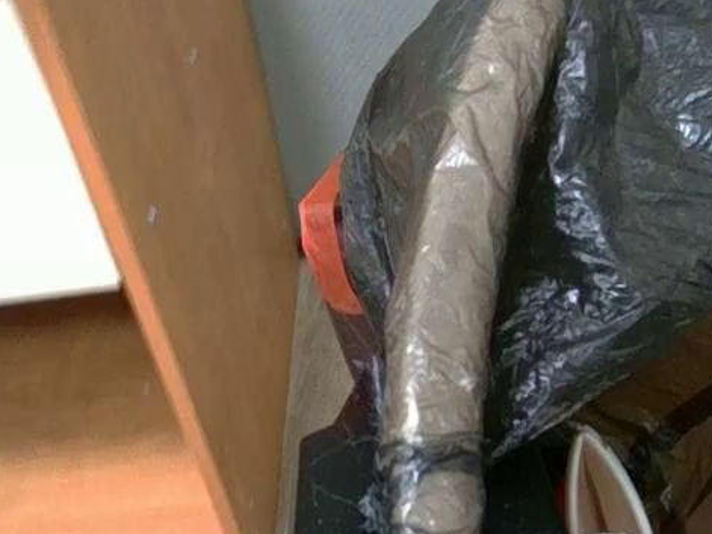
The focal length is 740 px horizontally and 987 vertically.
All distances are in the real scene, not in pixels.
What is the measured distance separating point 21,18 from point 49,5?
0.01 m

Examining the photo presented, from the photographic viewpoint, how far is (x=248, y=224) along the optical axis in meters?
0.61

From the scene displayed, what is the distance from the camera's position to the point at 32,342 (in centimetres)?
69.8

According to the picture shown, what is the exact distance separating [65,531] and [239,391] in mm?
171

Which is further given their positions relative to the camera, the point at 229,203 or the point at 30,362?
the point at 30,362

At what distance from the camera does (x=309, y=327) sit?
75.2 centimetres

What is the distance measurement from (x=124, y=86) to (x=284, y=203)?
35.6cm

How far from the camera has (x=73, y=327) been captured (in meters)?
0.70

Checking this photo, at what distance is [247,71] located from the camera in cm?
63.3

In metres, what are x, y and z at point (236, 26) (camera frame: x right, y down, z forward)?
(-0.097, -0.145, 0.611)

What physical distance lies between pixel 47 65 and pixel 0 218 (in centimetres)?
8.6

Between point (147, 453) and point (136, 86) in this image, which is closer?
point (136, 86)

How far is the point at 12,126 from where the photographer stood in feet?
1.16

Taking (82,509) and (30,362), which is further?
(30,362)

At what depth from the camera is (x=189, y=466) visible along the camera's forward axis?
0.59 meters

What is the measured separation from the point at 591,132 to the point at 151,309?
33.1 cm

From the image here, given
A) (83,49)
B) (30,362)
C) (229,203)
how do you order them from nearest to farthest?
(83,49)
(229,203)
(30,362)

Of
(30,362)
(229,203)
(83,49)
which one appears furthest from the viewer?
(30,362)

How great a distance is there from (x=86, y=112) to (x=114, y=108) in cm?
2.9

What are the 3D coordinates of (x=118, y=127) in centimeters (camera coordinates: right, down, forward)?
(-12.3, -5.3, 38.5)

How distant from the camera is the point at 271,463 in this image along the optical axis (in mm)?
628

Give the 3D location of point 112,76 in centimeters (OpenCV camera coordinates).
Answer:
(-12.5, -7.3, 38.3)

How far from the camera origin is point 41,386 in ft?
2.19
